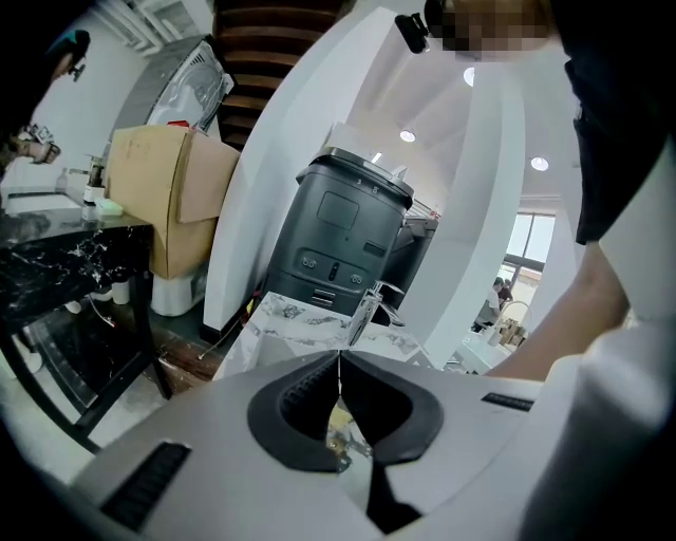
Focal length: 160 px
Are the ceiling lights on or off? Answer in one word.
On
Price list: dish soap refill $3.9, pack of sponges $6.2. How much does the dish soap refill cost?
The dish soap refill costs $3.9.
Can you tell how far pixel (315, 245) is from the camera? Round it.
approximately 26 inches
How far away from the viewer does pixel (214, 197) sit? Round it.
approximately 17 inches
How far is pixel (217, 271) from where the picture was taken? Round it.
approximately 22 inches
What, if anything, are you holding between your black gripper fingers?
Nothing that can be seen
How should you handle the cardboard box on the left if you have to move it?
Support it from underneath with a steady grip and avoid crushing its sides.
